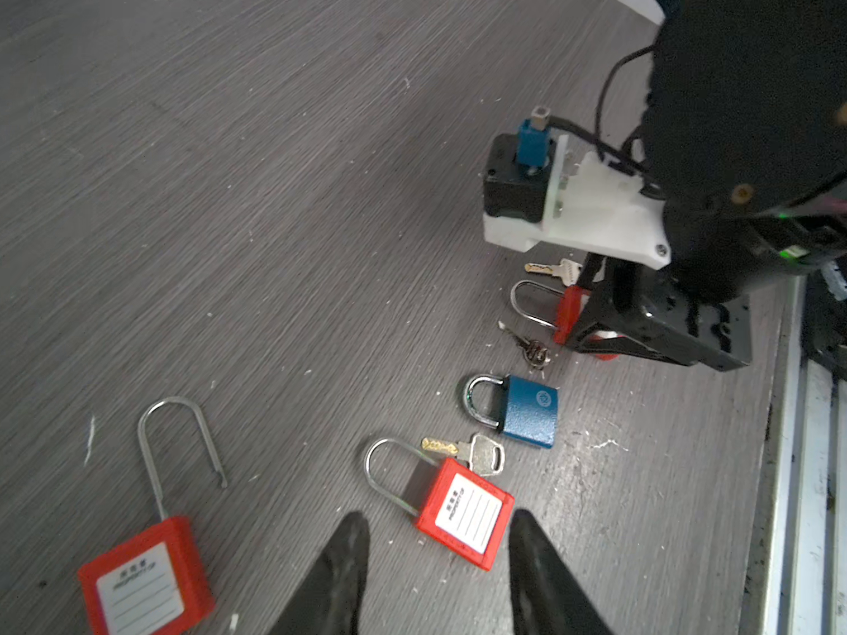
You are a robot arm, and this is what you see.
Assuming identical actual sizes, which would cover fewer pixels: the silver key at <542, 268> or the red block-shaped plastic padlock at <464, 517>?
the silver key
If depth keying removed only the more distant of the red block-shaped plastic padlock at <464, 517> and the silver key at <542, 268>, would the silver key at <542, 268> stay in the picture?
no
